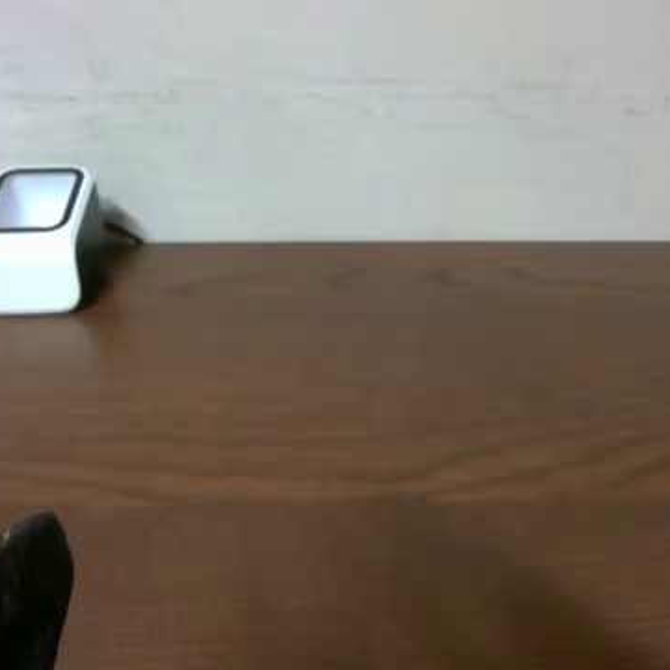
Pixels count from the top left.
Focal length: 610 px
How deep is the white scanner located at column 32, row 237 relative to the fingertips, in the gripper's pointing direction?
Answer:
14.5 in
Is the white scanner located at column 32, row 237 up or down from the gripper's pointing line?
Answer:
Down
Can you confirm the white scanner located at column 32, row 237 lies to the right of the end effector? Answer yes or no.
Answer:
No
